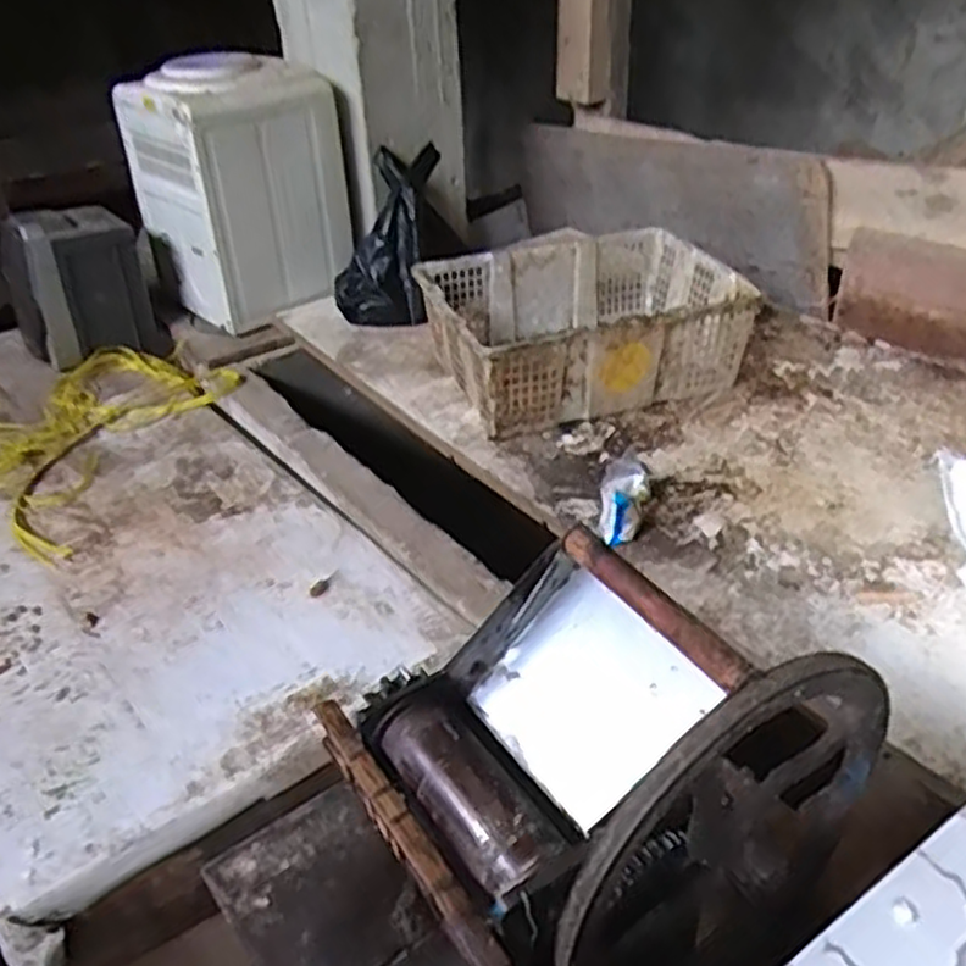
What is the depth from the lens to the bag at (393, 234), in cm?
163.4
